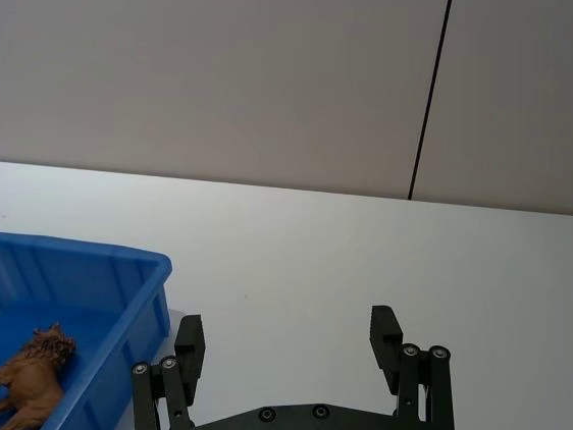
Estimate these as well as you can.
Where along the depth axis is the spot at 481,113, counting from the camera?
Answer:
47.4 centimeters
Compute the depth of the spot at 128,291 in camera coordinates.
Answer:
33.9 centimeters
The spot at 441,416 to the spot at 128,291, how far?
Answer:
27.9 centimeters
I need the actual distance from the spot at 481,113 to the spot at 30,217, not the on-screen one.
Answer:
56.3 centimeters
